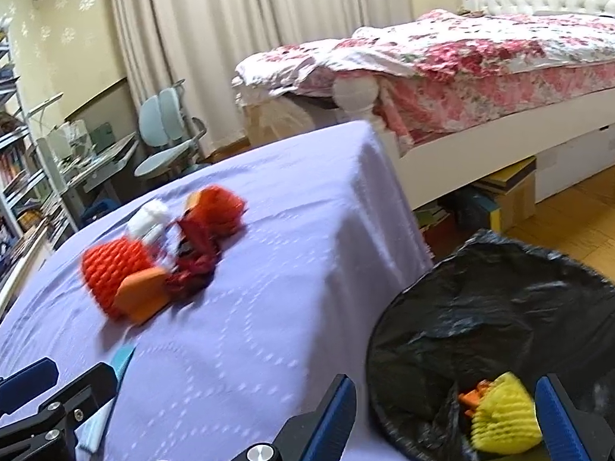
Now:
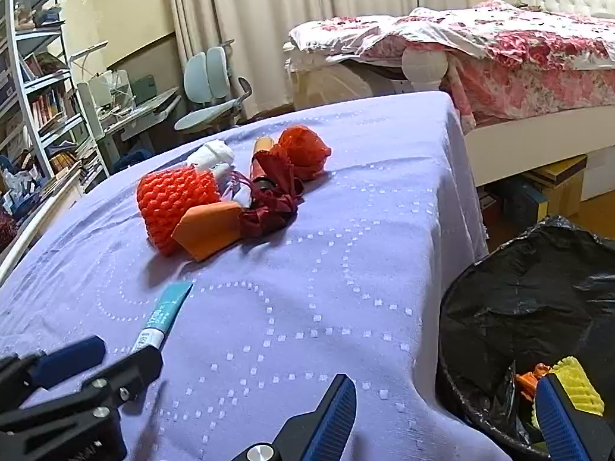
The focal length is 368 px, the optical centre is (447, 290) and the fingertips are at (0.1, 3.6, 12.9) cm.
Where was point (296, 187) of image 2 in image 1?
[213, 247]
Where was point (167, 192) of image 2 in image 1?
[106, 264]
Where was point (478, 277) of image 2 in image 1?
[408, 304]
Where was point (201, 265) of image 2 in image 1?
[141, 328]
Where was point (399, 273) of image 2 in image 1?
[289, 327]
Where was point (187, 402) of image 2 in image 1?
[133, 454]
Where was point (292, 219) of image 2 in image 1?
[210, 279]
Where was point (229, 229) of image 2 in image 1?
[160, 294]
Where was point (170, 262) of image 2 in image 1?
[119, 326]
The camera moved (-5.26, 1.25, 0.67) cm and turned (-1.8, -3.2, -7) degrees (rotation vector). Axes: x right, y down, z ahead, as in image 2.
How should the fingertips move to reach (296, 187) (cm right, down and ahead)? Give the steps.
Match in image 1: (213, 247)
Lens distortion: too large to triangulate
Depth ≈ 25.4 cm
Right of the camera ≈ -11.4 cm
Down from the camera ≈ -7.8 cm
From the fingertips = (right, down, depth) - fingertips = (-11.4, -7.8, 25.4) - (0.1, 3.6, 12.9) = (-11.5, -11.4, 12.5) cm
Between the fingers? no
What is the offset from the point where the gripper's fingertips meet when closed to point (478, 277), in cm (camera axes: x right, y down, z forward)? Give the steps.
Match in image 1: (408, 304)
Lens distortion: small
Corrected for the turn = (408, 304) rotated by (1.8, 3.2, 7) degrees = (428, 289)
Parallax in x = 428 - 478 = -50 px
Pixels from centre = 428 - 447 = -19 px
Depth = (focal length · move right - pixels from centre · move ahead) / parallax = (368 · (-5.26) - (-19) · 0.67) / (-50) = (-1935.68 - (-12.73)) / (-50) = -1922.95 / (-50) = 38.5 cm
Right of the camera = (x - centre x) · depth / focal length = (478 - 447) · 38.5 / 368 = 3.2 cm
Down from the camera = (y - centre y) · depth / focal length = (277 - 290) · 38.5 / 368 = -1.4 cm
From the fingertips = (right, down, depth) - fingertips = (3.2, -1.4, 38.5) - (0.1, 3.6, 12.9) = (3.1, -5.0, 25.6) cm
Between the fingers? no
